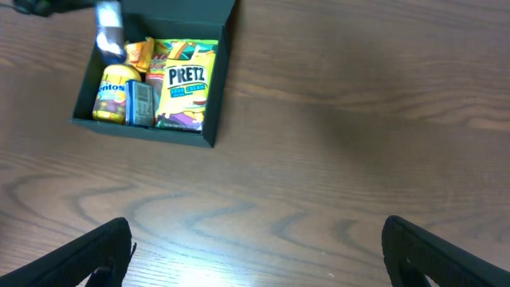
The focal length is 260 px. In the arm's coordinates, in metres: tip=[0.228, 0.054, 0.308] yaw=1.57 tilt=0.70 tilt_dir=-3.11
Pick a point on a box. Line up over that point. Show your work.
Box: at (160, 19)
Spot straight below the gripper: (259, 220)
Offset right in the image ~ -0.151 m
Offset up in the image ~ 0.302 m
Image right, in the arm's axes = (cos(yaw), sin(yaw)) = (cos(1.57), sin(1.57)) = (0.001, 1.000)
Image up, in the arm's axes = (-sin(yaw), cos(yaw)) = (-1.000, 0.001)
Move = offset right * image right + offset up * image up = -0.151 * (0.001, 1.000) + 0.302 * (-1.000, 0.001) = (-0.302, -0.151) m
Goal = tip + move = (0.228, 0.054) + (-0.302, -0.151) = (-0.074, -0.097) m
Distance to move = sqrt((-0.302)**2 + (-0.151)**2) = 0.338 m
Lined up before moving (within 0.02 m)? 0.338 >= 0.02, so no
